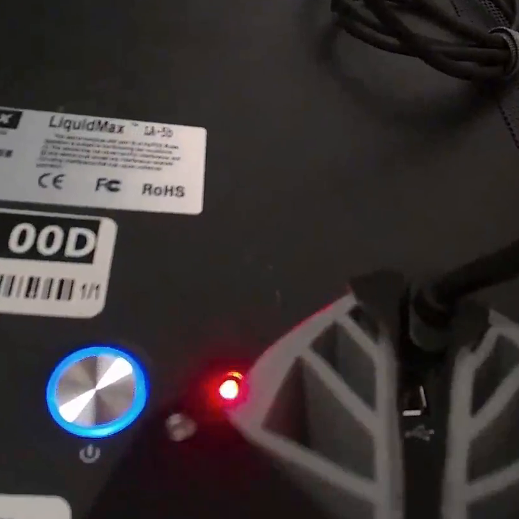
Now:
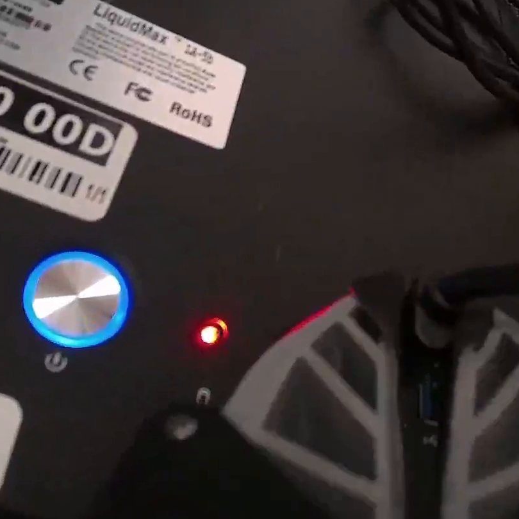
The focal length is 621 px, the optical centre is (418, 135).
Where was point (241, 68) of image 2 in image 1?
[201, 132]
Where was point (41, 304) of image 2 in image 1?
[64, 405]
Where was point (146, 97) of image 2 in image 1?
[116, 187]
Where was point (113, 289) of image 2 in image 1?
[127, 371]
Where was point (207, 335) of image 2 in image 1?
[227, 390]
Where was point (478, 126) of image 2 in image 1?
[453, 114]
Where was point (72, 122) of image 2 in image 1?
[52, 232]
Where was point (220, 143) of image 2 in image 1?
[197, 208]
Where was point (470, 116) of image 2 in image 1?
[442, 106]
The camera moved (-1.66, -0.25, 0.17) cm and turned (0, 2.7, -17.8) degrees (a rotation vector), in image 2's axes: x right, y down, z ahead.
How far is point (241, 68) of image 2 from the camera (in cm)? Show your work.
Match in image 1: (201, 132)
Lens distortion: small
With the camera's turn undone = (201, 132) rotated by (0, -2.7, 17.8) degrees = (180, 60)
Shift in x = 180 - 241 = -61 px
Pixels from centre = 180 - 418 = -238 px
Depth = (focal length * move right - pixels from centre * move ahead) / shift = (621 * (-1.66) - (-238) * 0.17) / (-61) = (-1030.86 - (-40.46)) / (-61) = -990.4 / (-61) = 16.2 cm
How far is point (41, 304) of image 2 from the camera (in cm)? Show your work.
Match in image 1: (64, 405)
Lens distortion: too large to triangulate
Estimated depth: about 9.8 cm
